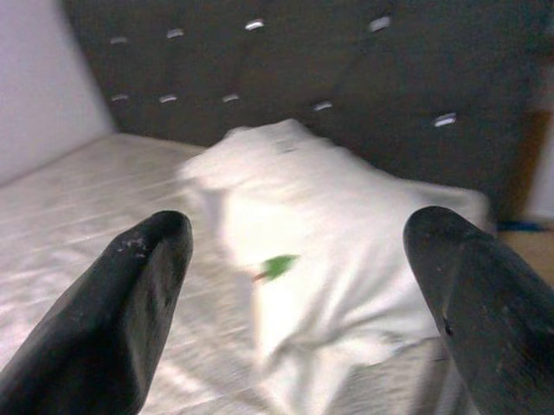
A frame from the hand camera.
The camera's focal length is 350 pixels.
From where this photo was taken, how far away is point column 416, row 331?
~17.8 inches
From where this photo was taken, how far away is point column 310, row 224?
~18.8 inches
From where this photo was taken, how far away is point column 277, row 296?
~17.0 inches
From where this photo was taken, how far away is point column 251, row 330?
~19.7 inches
From where this photo was taken, how far away is point column 119, row 45?
~40.3 inches
